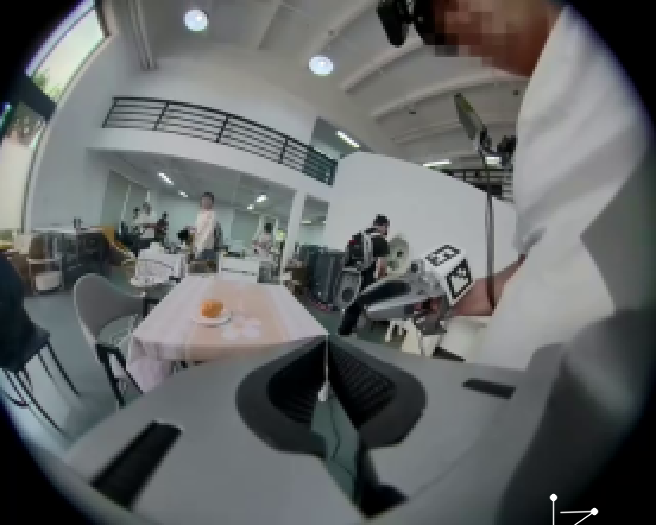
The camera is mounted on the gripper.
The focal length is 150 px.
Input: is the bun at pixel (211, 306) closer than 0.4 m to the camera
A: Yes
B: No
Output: B
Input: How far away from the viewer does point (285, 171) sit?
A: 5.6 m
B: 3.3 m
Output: B
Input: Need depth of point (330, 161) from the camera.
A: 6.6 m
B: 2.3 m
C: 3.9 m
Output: C
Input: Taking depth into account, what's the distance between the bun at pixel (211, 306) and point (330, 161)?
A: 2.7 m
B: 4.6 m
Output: B
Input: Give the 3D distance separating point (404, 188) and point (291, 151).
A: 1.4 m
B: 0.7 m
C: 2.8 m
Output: C
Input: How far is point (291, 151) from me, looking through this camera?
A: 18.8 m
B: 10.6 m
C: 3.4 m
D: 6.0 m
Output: C
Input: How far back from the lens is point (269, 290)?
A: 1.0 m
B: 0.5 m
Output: A
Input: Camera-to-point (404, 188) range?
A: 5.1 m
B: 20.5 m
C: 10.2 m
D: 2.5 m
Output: D
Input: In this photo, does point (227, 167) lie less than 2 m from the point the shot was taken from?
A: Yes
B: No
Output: B
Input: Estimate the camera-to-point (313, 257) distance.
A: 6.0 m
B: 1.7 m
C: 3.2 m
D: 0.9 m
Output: C
